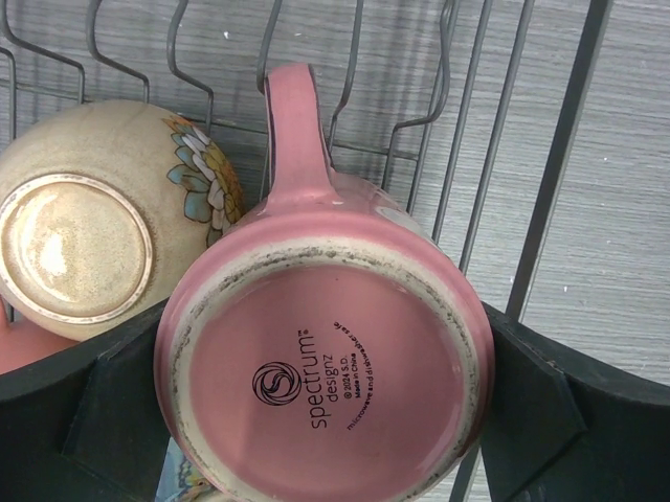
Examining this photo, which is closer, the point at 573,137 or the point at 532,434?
the point at 532,434

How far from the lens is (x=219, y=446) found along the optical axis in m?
0.103

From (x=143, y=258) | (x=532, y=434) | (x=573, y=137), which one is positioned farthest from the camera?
(x=573, y=137)

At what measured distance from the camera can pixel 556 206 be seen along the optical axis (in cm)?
26.1

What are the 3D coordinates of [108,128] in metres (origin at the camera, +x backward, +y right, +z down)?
(-0.171, -0.087, -0.047)

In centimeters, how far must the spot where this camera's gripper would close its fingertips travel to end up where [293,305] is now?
5.3

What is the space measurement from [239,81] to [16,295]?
0.472 ft

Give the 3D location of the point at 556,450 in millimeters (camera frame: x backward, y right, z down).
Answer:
(-80, 39, 35)

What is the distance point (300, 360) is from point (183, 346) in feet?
0.085

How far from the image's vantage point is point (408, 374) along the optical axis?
0.102m

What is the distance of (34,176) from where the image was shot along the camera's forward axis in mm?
160

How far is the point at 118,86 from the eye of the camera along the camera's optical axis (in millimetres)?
233

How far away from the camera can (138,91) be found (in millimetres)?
234

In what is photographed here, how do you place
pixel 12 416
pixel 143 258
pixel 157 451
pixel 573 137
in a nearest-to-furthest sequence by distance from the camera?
pixel 12 416 → pixel 157 451 → pixel 143 258 → pixel 573 137

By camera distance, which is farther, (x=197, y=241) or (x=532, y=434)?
(x=197, y=241)

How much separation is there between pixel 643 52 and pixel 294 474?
0.275 meters

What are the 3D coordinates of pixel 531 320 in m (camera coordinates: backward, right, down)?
(-0.277, 0.120, 0.043)

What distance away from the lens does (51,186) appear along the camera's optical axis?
0.159 metres

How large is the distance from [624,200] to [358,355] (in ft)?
0.773

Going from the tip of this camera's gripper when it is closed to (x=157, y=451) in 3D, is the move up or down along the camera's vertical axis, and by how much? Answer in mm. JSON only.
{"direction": "down", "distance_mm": 32}

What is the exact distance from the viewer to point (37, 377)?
0.079 meters

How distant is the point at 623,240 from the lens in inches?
10.55

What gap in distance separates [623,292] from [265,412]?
0.849 ft

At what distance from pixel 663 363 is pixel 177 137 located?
0.318 m

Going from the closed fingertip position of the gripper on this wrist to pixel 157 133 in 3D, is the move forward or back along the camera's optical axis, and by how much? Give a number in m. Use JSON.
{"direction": "forward", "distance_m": 0.031}

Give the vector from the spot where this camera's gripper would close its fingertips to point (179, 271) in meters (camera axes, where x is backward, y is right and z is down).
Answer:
(-0.026, -0.056, -0.011)

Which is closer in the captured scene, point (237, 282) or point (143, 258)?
point (237, 282)
